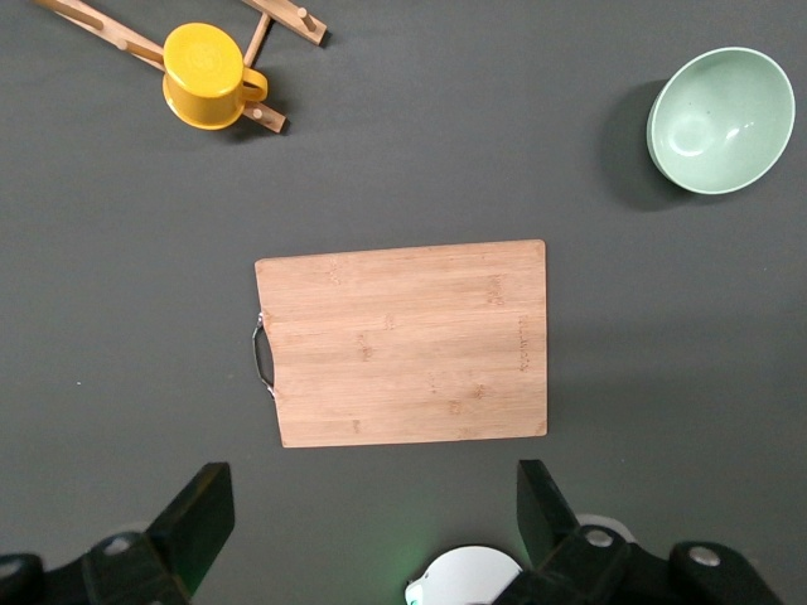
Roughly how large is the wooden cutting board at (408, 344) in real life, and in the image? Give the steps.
Actual size ≈ 32.2 cm
Edge pixels: (273, 352), (545, 337)
Apparent size = sqrt((545 - 273)^2 + (352 - 337)^2) = 272 px
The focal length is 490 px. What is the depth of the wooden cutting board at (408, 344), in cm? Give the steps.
Depth = focal length * actual size / apparent size = 490 * 32.2 / 272 = 58.0 cm
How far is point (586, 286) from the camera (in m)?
0.563
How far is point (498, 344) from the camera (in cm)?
57.1
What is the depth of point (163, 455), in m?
0.635
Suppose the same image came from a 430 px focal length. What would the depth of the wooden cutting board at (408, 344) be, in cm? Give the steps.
Depth = focal length * actual size / apparent size = 430 * 32.2 / 272 = 50.9 cm
